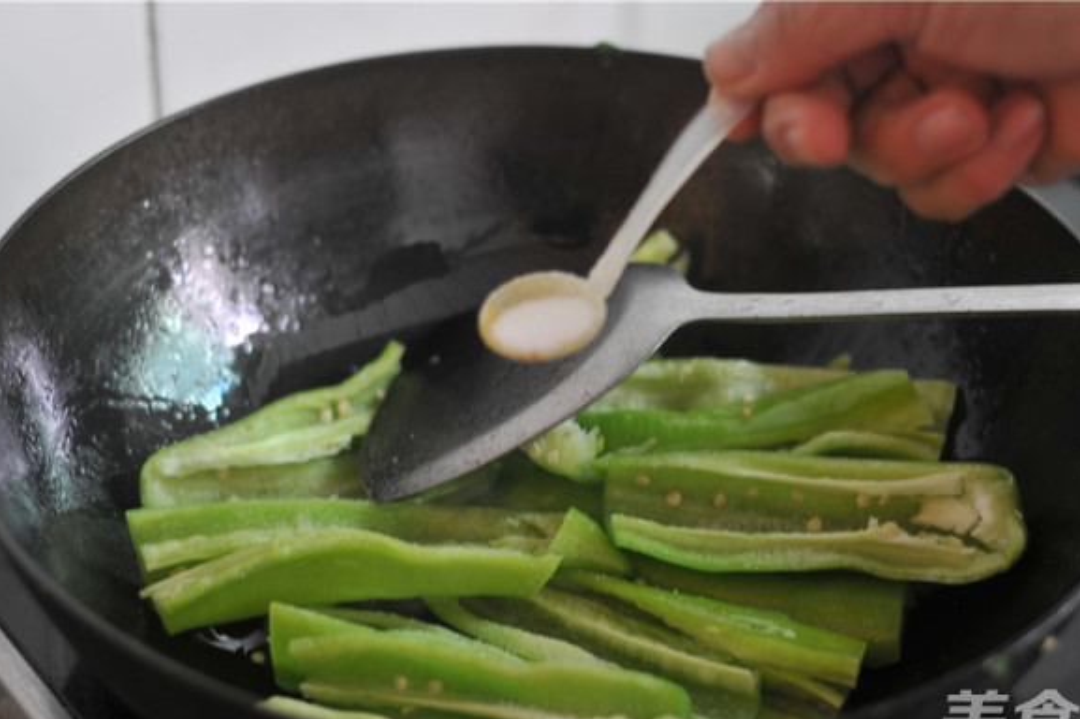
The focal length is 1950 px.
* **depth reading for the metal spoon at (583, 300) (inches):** 19.6
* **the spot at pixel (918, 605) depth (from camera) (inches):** 19.2
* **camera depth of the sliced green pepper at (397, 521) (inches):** 19.6
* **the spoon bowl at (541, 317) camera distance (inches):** 19.5
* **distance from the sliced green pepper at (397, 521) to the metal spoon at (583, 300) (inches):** 2.9
